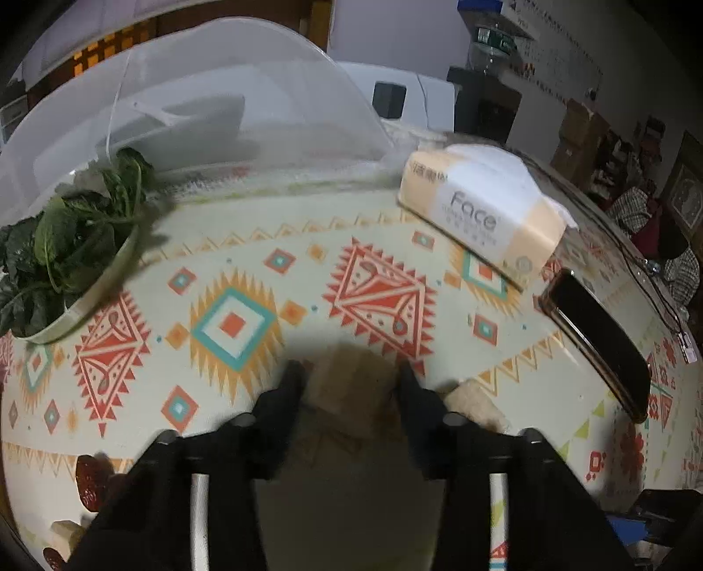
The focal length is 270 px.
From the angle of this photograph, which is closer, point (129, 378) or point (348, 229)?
point (129, 378)

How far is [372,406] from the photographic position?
0.098m

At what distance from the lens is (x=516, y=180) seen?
0.584 ft

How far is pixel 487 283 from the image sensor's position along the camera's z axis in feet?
0.615

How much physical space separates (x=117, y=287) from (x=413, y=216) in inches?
10.09

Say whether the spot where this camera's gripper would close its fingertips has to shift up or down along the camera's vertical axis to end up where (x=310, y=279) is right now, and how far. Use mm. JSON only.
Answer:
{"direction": "up", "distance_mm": 46}

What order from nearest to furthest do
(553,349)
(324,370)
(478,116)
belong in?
(324,370) → (553,349) → (478,116)

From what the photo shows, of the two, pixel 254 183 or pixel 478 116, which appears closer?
pixel 254 183

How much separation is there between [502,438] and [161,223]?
0.917 ft

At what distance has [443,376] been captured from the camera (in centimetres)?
13.7

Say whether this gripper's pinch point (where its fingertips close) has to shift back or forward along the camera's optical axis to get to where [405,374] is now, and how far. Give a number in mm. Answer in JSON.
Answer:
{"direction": "back", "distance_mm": 23}

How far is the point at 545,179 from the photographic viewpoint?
425mm

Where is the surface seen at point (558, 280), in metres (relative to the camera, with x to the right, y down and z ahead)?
(0.184, -0.015, 0.185)

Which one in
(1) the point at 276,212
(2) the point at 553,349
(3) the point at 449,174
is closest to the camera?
(2) the point at 553,349

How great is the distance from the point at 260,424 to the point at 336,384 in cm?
3.5

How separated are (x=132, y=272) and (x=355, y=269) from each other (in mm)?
173

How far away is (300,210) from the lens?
219 mm

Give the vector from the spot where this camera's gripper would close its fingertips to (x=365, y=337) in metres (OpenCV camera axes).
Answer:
(0.009, -0.013, 0.018)

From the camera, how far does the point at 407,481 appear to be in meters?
0.101

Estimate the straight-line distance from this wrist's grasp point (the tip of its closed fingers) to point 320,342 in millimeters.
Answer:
23

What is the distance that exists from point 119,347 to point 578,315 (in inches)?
13.22

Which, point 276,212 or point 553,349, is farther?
point 276,212

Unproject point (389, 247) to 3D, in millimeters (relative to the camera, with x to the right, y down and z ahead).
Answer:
(30, -38, 200)

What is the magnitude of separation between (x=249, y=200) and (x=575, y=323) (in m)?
0.298

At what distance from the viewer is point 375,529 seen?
85 millimetres

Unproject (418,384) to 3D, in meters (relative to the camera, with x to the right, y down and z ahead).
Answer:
(0.027, 0.034, 0.101)

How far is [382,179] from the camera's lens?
242 millimetres
